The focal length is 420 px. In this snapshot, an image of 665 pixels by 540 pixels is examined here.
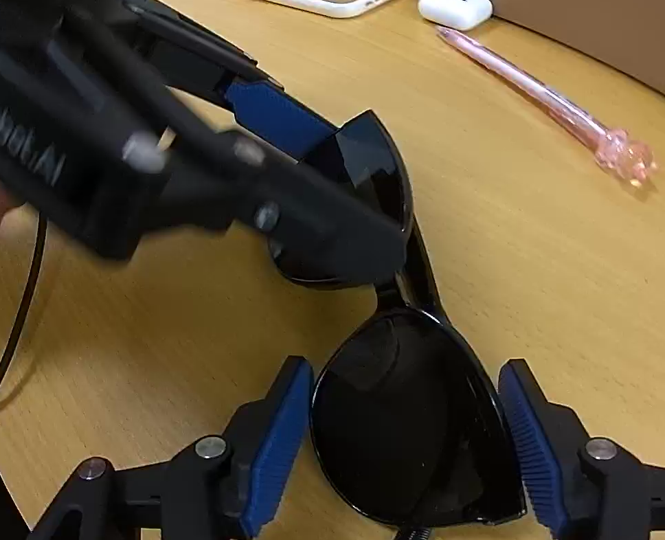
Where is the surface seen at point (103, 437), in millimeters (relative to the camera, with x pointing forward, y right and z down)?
(131, -87, 61)

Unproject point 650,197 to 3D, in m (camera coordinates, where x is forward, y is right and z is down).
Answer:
(0.156, 0.148, -0.034)

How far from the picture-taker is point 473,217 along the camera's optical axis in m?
0.159

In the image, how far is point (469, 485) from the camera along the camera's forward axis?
0.317 feet

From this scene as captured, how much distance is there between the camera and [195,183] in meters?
0.075

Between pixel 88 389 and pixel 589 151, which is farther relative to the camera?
pixel 589 151

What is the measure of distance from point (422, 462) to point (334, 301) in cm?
6.4

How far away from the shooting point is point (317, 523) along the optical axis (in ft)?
0.366

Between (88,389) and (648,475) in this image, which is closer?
(648,475)

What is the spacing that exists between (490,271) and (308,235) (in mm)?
81

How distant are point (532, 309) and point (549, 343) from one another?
0.047 ft

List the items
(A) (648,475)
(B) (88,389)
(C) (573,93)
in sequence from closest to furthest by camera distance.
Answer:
(A) (648,475) → (B) (88,389) → (C) (573,93)

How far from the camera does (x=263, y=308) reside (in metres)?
0.149

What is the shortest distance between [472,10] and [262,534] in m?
0.296

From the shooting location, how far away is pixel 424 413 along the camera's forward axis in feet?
0.350

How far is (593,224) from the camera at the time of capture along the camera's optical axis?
0.152 metres

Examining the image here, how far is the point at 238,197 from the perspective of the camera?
0.268ft

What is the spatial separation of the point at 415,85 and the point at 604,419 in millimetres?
183

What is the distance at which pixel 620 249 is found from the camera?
144 mm

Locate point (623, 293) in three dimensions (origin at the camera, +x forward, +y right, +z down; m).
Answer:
(0.134, 0.110, 0.010)

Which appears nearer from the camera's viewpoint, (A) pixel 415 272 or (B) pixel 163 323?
(A) pixel 415 272

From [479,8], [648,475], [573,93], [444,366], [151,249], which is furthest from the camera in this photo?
[479,8]

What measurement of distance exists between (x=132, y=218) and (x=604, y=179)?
0.189 m
